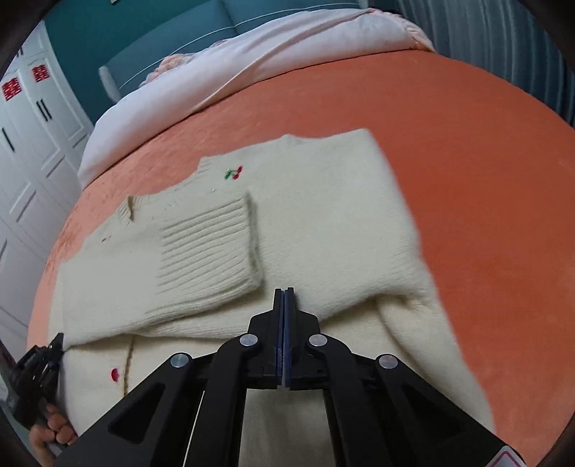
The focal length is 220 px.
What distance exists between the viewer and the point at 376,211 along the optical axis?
0.411 feet

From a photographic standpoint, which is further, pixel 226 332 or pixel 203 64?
pixel 203 64

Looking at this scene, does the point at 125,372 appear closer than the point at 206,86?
Yes

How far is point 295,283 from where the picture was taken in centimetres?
12.1

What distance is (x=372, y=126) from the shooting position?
0.792 ft

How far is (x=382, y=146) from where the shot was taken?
21.0cm

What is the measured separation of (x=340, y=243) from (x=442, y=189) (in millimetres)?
119

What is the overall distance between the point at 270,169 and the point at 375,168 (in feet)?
0.287

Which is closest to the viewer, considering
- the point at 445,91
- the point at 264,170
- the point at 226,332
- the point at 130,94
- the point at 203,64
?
the point at 226,332

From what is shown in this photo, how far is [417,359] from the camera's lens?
0.089 meters

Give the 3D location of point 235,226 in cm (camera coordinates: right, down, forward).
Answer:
(-3.7, -1.2, 14.8)

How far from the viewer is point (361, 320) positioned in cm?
11.5

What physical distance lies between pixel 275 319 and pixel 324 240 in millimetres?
56

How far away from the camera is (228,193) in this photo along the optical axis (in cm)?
16.9

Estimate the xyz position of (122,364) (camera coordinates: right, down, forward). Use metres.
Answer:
(-0.150, 0.107, 0.134)

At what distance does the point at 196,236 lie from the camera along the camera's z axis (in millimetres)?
153

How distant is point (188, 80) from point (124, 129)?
10.95 inches

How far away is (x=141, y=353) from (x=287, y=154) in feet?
0.704

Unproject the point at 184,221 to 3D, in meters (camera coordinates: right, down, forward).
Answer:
(-0.086, -0.018, 0.166)

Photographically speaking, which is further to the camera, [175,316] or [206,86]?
[206,86]

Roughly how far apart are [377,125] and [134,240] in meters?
0.306

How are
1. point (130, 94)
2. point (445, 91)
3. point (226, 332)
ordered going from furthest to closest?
point (130, 94), point (445, 91), point (226, 332)

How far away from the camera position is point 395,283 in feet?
0.321
